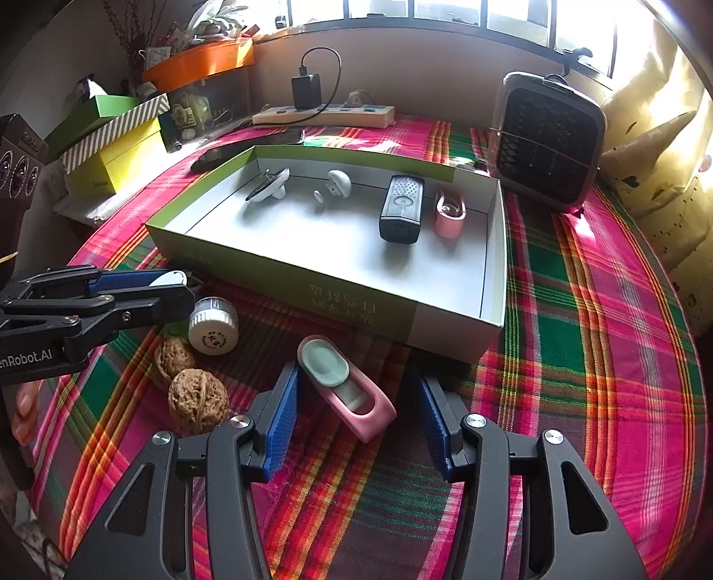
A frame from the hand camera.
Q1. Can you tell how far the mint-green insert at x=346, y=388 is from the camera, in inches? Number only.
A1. 4.2

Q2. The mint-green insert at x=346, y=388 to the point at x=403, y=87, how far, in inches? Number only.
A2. 22.4

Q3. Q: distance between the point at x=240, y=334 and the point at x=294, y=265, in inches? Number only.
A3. 2.2

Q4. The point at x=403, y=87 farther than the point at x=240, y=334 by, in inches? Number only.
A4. 11.0

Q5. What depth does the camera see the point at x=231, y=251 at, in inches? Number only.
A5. 5.3

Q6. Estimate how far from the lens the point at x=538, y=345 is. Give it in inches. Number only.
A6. 5.2

